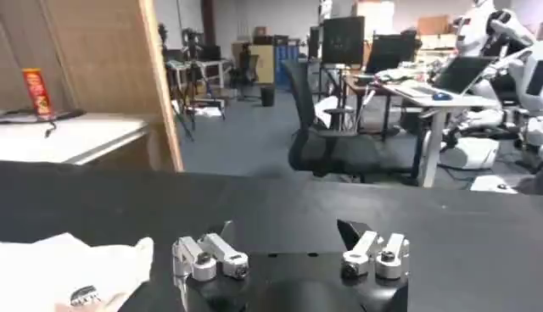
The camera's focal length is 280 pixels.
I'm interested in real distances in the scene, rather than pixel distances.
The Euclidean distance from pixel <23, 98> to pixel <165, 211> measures 1.79 m.
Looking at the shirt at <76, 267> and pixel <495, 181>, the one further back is pixel <495, 181>.
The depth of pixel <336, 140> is 1.51 m.
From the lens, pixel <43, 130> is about 1.08 m away.
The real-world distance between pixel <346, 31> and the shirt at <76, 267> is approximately 2.26 m.
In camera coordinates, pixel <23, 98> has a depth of 1.65 m.
